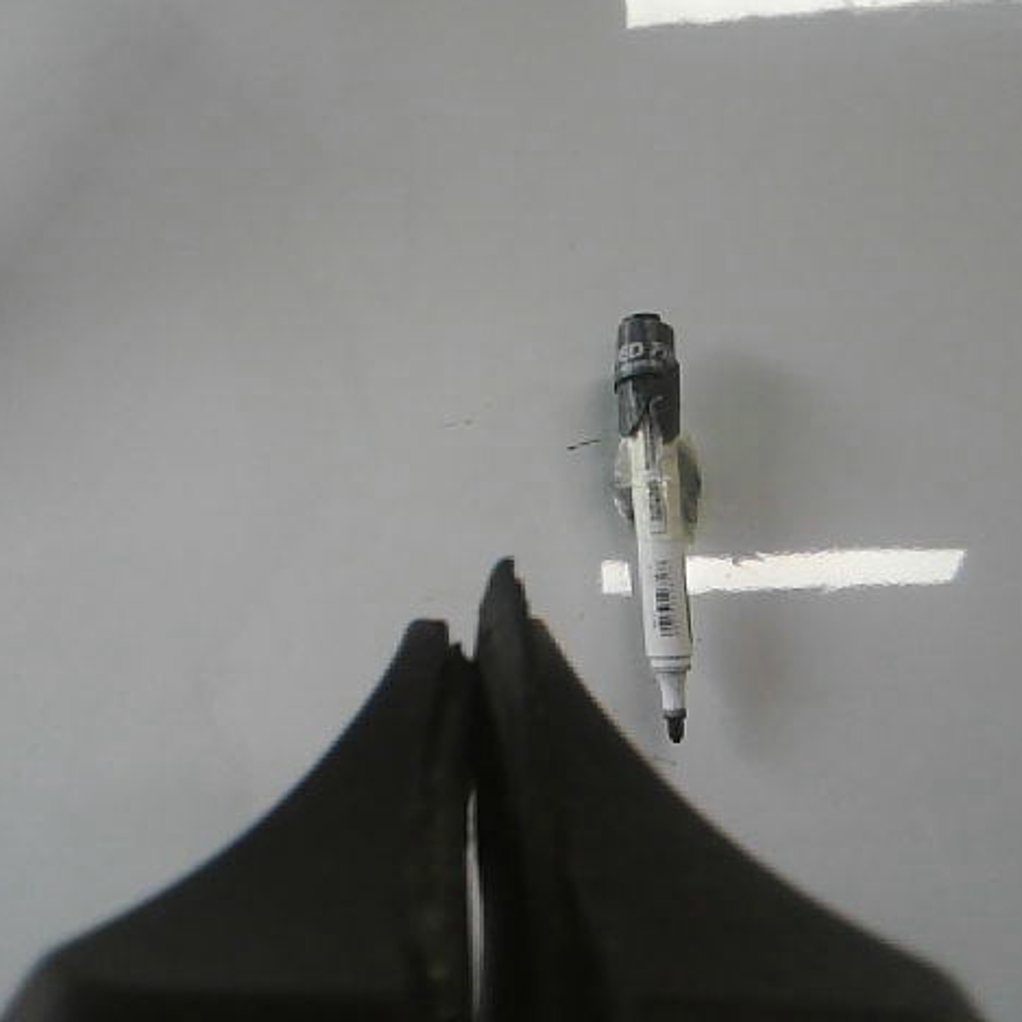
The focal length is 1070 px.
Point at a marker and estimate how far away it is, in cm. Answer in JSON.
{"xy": [657, 465], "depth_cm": 34.3}
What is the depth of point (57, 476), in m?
0.38
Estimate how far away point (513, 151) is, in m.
0.40
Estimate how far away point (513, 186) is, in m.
0.39
